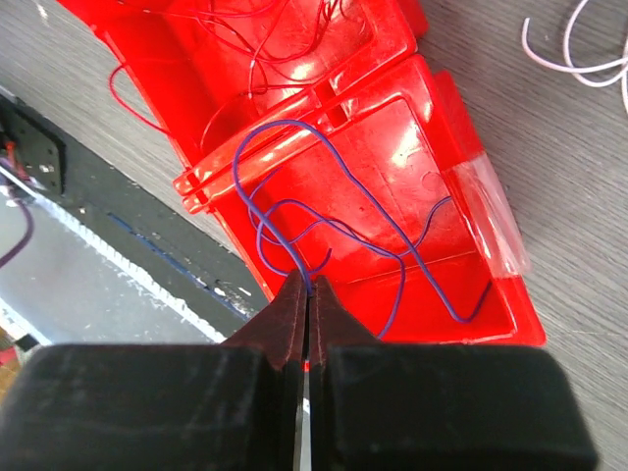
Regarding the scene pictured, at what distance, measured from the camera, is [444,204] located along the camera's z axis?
0.217 m

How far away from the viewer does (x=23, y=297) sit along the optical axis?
24.45 inches

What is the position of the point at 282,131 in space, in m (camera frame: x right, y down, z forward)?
(-0.014, -0.042, 0.156)

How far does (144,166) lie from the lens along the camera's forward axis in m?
0.330

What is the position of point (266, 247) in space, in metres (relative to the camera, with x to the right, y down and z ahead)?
(-0.034, 0.009, 0.265)

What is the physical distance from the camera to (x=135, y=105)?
0.302 metres

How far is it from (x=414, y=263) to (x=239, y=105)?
0.498 ft

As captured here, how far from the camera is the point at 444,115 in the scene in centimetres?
12.5

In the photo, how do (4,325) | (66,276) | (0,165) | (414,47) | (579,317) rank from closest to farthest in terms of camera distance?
(414,47), (579,317), (0,165), (66,276), (4,325)

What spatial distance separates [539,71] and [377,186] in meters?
0.099

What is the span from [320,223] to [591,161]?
154mm

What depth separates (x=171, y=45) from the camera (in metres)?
0.247

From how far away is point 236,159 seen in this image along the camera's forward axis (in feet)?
0.542

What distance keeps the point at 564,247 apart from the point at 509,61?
0.327 feet

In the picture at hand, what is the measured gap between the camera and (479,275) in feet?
0.637

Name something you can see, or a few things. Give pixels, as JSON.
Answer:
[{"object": "thin purple cable", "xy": [339, 226]}]

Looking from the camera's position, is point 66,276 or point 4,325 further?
point 4,325

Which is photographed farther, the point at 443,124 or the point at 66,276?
the point at 66,276
